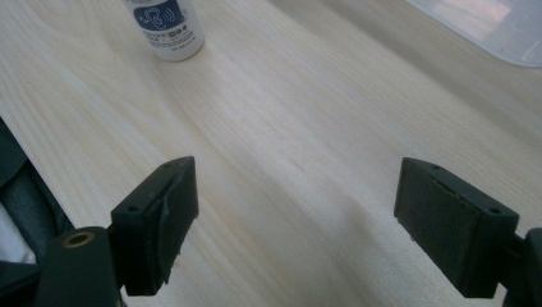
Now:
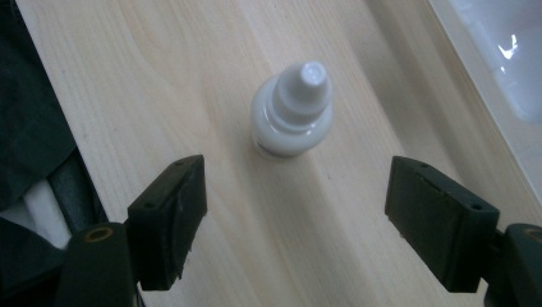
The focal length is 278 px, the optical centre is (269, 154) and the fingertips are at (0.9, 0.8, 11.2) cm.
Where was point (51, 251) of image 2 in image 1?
[10, 266]
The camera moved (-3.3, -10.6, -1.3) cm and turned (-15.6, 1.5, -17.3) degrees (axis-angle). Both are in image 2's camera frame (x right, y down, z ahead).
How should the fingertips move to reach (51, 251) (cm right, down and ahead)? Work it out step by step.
In image 1: (10, 266)
Lens distortion: small
Without the rotation = (10, 266) rotated by (15.6, -1.5, 17.3) degrees = (-6, 107)
Disparity in y = 107 - 251 = -144 px
Pixels from centre = 107 - 154 = -47 px
Depth = (focal length * move down - pixels from centre * move ahead) / disparity = (278 * (-10.6) - (-47) * (-1.3)) / (-144) = (-2946.8 - 61.1) / (-144) = -3007.9 / (-144) = 20.9 cm
Right of the camera: about -16.6 cm
Down from the camera: about 7.4 cm
From the fingertips = (right, down, depth) - fingertips = (-16.6, 7.4, 20.9) - (0.9, 0.8, 11.2) = (-17.5, 6.6, 9.7) cm
Between the fingers? no
